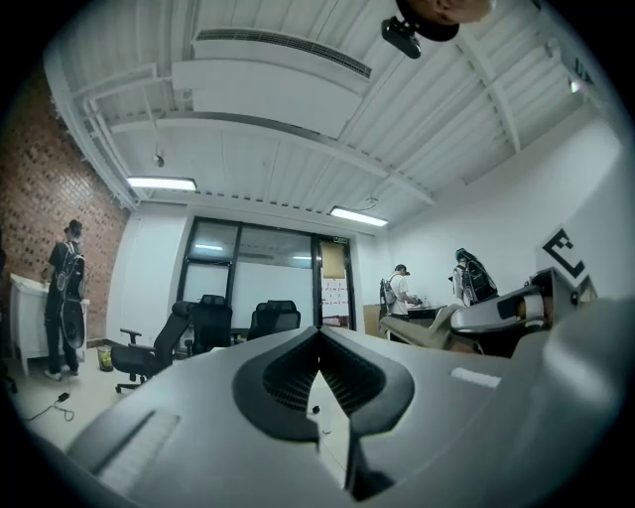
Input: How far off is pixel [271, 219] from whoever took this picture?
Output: Around 2.879 m.
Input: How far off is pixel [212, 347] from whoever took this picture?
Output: Around 1.368 m.
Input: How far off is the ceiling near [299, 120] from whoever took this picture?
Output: Around 1.083 m.
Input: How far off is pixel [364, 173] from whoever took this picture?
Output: Around 2.086 m.
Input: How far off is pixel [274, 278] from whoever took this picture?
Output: Around 2.801 m.
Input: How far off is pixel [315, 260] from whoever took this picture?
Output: Around 3.247 m.
